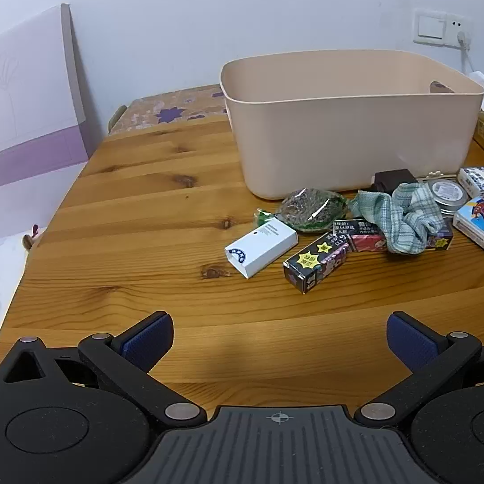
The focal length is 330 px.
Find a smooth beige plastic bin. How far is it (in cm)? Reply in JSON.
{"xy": [348, 131], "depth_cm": 29.4}
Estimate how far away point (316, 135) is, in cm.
29.3
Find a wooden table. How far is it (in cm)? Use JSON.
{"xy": [139, 220], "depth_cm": 35.4}
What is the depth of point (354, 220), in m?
0.29
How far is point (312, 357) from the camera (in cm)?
22.7
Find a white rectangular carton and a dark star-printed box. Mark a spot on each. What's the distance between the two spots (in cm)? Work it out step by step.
White rectangular carton: pixel (260, 247), depth ~ 28.9 cm
Dark star-printed box: pixel (316, 261), depth ~ 26.2 cm
Difference in the image plane ~ 4.7 cm
Depth difference = 28.9 - 26.2 = 2.7 cm
Distance = sqrt(difference in the image plane**2 + depth difference**2) = sqrt(4.7**2 + 2.7**2) = 5.4 cm
